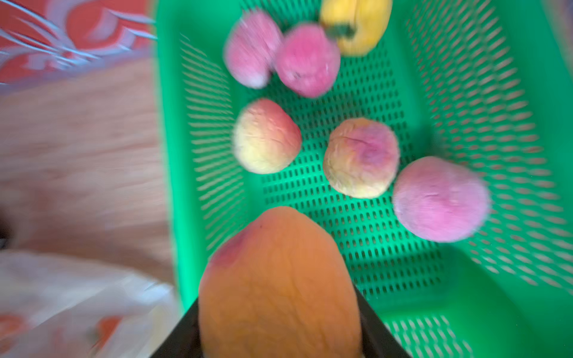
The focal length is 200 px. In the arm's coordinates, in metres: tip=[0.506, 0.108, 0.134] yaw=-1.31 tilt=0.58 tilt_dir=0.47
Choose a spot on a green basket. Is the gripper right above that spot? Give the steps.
Green basket: at (465, 279)
Going straight down, the gripper lands at: (297, 236)
Error right in the picture ≈ 0.155 m
Error up in the picture ≈ -0.029 m
Picture right, in the arm's axes = (cos(yaw), sin(yaw)) = (cos(-1.31), sin(-1.31)) = (0.258, -0.966)
Picture up, in the arm's axes = (-sin(yaw), cos(yaw)) = (0.966, 0.258)
Move = error right × picture right + error up × picture up = 0.155 × (0.258, -0.966) + (-0.029) × (0.966, 0.258) = (0.012, -0.157) m
Target = tip + move = (0.506, 0.108) + (0.012, -0.157) = (0.518, -0.049) m
Distance to move = √(0.012² + (-0.157)²) = 0.157 m
Lined up (within 0.02 m)? 0.157 ≥ 0.02, so no
